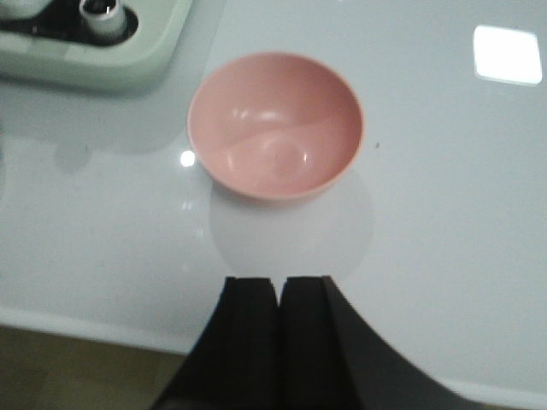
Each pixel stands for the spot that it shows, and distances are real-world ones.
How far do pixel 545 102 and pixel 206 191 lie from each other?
1.119 feet

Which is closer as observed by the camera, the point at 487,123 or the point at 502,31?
the point at 487,123

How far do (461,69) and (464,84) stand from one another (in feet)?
0.068

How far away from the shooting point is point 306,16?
46.1 centimetres

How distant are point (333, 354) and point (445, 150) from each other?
0.344m

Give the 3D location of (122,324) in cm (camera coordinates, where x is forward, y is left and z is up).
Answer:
(30.1, 10.5, -9.2)

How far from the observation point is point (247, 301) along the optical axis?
97mm

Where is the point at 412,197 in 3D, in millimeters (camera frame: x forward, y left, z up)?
(359, -121, -2)

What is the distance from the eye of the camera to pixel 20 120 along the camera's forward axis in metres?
0.381

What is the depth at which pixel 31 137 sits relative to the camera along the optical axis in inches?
14.69

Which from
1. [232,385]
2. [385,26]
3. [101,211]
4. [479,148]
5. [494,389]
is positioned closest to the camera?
[232,385]

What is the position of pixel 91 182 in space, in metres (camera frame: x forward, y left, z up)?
(0.356, 0.150, 0.011)

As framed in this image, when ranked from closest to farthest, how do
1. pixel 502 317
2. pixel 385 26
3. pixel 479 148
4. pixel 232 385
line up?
pixel 232 385 → pixel 502 317 → pixel 479 148 → pixel 385 26

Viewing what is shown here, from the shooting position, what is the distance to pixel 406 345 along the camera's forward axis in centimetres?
30.2

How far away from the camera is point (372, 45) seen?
1.457 ft

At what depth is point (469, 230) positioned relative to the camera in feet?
1.139

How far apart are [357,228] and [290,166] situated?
0.077 meters

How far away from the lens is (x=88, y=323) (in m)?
0.301

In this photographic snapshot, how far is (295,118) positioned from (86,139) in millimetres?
186

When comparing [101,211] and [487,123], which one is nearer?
[101,211]

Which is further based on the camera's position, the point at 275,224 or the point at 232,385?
the point at 275,224

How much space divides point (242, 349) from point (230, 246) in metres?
0.255

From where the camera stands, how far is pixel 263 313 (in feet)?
0.304
